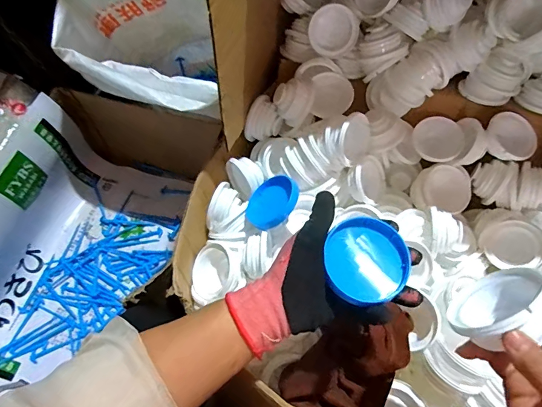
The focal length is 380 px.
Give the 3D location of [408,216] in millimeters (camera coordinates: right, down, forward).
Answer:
(195, 19, 542)

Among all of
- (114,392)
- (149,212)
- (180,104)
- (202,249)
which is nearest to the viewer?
(114,392)

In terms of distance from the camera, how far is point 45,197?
0.82m

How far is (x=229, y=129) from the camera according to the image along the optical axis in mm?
525

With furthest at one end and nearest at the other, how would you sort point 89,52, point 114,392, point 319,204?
point 89,52 → point 319,204 → point 114,392

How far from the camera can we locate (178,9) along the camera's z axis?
2.996 feet

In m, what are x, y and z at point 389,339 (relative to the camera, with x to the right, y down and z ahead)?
(0.132, 0.152, 0.427)

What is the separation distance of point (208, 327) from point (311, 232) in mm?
121

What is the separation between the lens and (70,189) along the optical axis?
890 mm

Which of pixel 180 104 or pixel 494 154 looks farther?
pixel 180 104

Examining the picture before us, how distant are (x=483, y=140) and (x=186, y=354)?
490mm

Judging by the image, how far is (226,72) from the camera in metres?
0.46

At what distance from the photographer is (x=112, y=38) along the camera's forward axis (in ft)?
2.81

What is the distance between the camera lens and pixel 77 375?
0.31 meters

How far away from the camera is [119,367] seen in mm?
311

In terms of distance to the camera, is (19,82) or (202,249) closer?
(202,249)

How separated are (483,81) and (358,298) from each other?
1.397 feet

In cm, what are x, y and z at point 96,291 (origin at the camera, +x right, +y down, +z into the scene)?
(-38.0, 19.1, 83.7)

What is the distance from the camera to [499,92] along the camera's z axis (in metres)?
0.57

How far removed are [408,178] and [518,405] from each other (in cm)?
37.8

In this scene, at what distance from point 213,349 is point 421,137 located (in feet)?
1.48

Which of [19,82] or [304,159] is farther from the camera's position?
[19,82]

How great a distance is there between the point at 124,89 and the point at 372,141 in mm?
440
